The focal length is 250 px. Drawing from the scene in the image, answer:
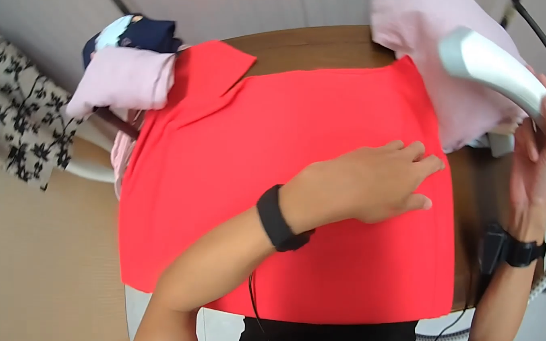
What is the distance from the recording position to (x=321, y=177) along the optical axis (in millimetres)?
208

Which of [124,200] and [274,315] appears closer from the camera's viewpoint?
[274,315]

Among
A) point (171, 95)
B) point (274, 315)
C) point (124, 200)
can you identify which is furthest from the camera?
point (171, 95)

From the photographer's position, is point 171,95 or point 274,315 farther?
point 171,95

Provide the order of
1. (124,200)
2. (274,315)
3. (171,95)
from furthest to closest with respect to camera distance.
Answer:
(171,95), (124,200), (274,315)

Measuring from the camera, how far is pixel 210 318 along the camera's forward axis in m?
0.97

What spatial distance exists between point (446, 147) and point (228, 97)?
37.2 cm

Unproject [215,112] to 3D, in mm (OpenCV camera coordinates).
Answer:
(-101, -101, 418)

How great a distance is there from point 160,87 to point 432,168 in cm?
42.5

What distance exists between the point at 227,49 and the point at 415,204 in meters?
0.47

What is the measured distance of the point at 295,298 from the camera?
0.31m

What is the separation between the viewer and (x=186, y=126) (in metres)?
0.43

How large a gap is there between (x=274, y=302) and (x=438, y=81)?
15.16 inches

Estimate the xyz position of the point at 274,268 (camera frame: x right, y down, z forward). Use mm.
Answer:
(2, 135, 325)

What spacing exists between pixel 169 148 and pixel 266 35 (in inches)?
11.70

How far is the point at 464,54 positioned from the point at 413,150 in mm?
125

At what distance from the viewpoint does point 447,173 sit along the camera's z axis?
0.29 m

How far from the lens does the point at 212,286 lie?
0.24 m

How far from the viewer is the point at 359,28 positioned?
0.41m

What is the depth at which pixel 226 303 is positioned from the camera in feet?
1.04

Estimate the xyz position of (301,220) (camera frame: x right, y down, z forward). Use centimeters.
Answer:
(2.3, 4.1, 19.9)

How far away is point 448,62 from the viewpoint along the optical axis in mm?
180
